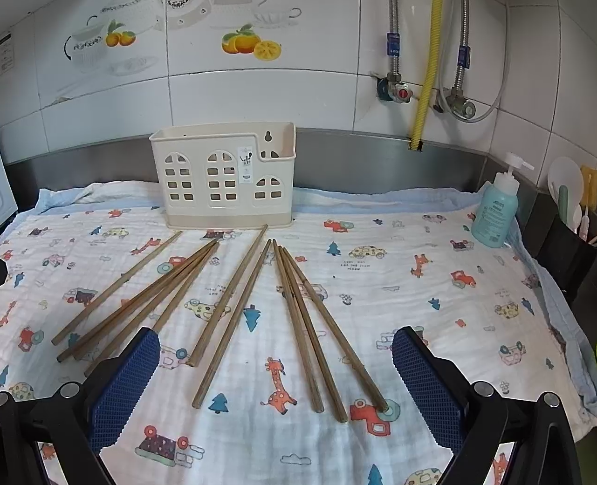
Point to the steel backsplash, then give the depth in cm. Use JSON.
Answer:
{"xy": [367, 156], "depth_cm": 49.7}

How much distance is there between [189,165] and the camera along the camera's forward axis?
1.138 ft

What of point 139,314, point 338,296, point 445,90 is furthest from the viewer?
point 445,90

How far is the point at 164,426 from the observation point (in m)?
0.175

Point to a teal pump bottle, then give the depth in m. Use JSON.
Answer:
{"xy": [498, 212], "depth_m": 0.387}

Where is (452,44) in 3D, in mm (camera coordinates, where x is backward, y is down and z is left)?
(-370, -355, -287)

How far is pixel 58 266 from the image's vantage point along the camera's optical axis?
310 mm

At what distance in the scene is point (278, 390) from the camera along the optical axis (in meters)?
0.217

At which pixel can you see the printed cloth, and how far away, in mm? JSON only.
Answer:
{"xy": [414, 296], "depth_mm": 315}

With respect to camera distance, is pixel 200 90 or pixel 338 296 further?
pixel 200 90

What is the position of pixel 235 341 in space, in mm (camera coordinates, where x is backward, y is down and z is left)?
(-254, 93, 59)

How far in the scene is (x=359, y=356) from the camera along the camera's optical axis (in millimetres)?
250

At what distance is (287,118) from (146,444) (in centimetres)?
50.2

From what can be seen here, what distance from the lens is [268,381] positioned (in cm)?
22.4

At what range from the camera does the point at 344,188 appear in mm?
531

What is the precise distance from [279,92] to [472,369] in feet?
1.595

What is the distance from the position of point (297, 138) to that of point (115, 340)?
41.1cm

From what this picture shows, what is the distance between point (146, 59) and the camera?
38.0 cm

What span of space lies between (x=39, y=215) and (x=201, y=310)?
0.485m

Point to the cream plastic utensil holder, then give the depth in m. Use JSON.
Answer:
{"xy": [223, 182], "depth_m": 0.366}

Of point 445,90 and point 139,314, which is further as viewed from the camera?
point 445,90
